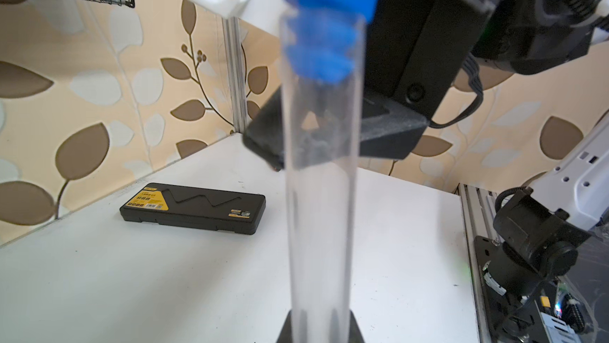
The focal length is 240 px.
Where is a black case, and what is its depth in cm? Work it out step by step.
Pixel: (192, 208)
Edges: (127, 200), (262, 215)
Apparent size = √((262 − 127)² + (215 − 200)²) = 136 px
Actual size ≈ 25.0 cm
Depth = focal length × actual size / apparent size = 240 × 25.0 / 136 = 44.1 cm
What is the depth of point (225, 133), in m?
0.806
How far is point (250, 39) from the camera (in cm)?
71.7
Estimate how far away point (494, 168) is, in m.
0.602
